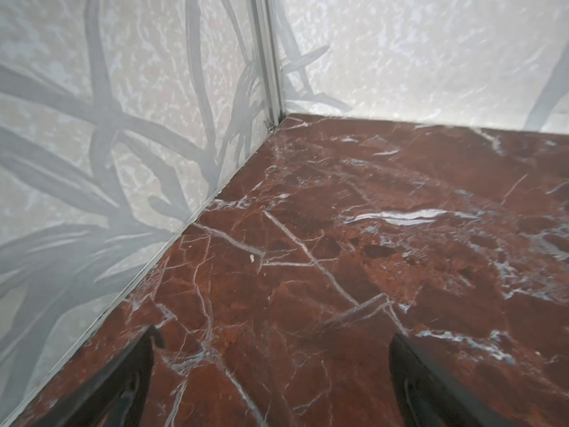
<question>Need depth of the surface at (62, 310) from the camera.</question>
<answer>23.8 cm.</answer>
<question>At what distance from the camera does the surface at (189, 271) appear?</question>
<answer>24.2 cm.</answer>
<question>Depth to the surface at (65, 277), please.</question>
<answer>23.6 cm.</answer>
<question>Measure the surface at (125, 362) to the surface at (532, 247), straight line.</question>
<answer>29.6 cm.</answer>
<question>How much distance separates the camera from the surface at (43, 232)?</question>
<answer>21.3 cm.</answer>
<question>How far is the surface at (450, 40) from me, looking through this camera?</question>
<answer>32.5 cm.</answer>
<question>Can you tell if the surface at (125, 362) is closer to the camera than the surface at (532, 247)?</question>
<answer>Yes.</answer>
